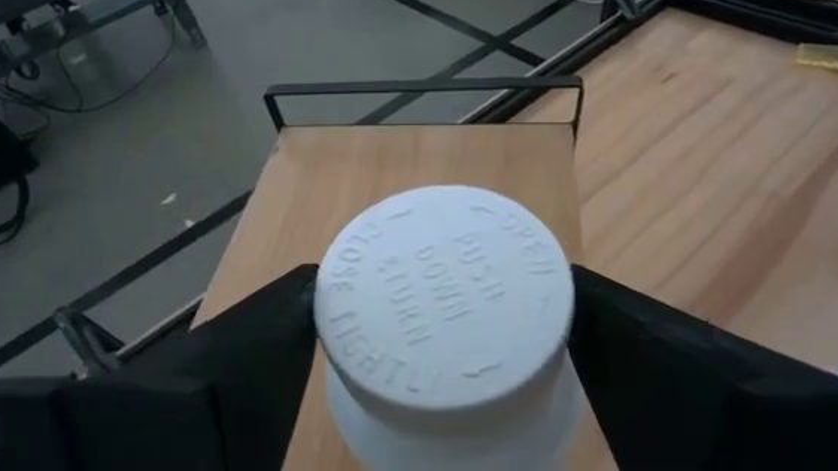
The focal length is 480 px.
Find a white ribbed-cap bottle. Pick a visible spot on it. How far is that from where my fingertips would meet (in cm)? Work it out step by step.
Where the fingertips would meet: at (446, 291), depth ≈ 11.0 cm
White ribbed-cap bottle: at (446, 285), depth ≈ 9.1 cm
Ahead = object depth - fingertip depth = 9.1 - 11.0 = -1.9 cm
Right of the fingertips ≈ -0.2 cm
Down from the fingertips ≈ -0.4 cm
Total distance = √(ahead² + right² + down²) = √((-1.9)² + (-0.2)² + (-0.4)²) = 2.0 cm
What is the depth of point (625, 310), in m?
0.082
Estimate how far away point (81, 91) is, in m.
2.320
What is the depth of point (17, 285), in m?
1.575
